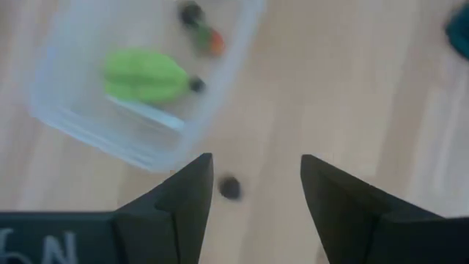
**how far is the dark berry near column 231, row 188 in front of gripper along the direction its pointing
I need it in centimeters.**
12.7

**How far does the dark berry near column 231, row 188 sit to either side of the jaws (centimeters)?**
1.4 to the left

